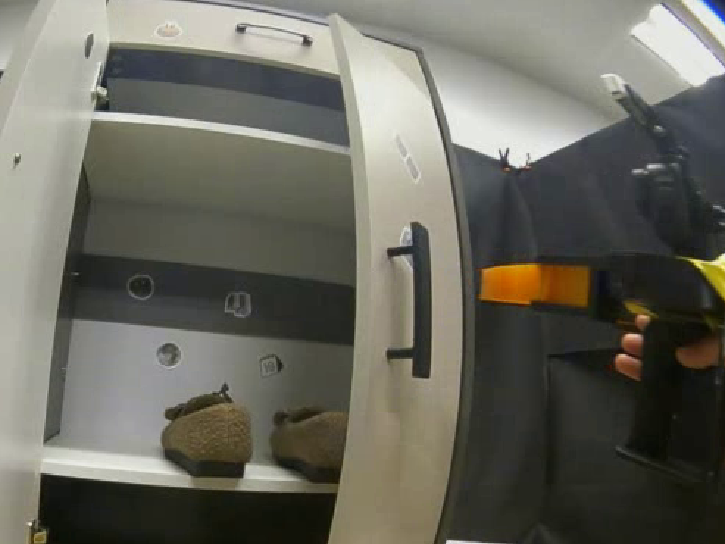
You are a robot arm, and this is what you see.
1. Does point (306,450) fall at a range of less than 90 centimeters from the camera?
Yes.
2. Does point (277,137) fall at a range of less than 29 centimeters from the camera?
No.
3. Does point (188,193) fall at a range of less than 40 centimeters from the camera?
No.
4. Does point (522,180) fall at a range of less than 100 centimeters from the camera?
No.
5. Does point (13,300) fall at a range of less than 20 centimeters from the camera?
No.
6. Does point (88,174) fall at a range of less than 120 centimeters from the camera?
Yes.
